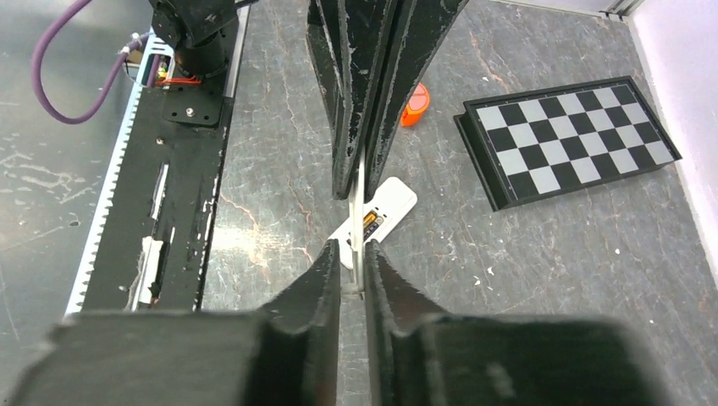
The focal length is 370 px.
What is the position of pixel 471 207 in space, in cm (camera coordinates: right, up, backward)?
(15.6, -0.5, -50.2)

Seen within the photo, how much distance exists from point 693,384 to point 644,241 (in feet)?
0.614

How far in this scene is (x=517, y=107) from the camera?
1.738 ft

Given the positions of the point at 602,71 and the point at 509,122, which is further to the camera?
the point at 602,71

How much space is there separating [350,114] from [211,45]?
1.326 feet

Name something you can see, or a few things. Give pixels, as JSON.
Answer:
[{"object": "gold-brass battery", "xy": [370, 225]}]

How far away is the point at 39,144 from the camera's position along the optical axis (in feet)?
1.418

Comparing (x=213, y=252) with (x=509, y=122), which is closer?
(x=213, y=252)

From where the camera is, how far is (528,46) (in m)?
0.634

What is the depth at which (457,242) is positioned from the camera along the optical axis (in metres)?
0.480

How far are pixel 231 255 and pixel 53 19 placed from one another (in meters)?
0.418

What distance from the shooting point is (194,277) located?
0.411 m

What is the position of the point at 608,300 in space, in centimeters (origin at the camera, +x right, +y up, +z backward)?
(33.6, -12.9, -48.6)

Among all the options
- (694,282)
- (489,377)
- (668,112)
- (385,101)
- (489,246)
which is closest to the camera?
(489,377)

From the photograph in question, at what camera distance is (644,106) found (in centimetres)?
57.6

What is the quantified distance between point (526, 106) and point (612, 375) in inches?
22.56

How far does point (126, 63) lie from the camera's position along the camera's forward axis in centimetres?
49.1

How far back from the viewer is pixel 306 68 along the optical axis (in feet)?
1.770
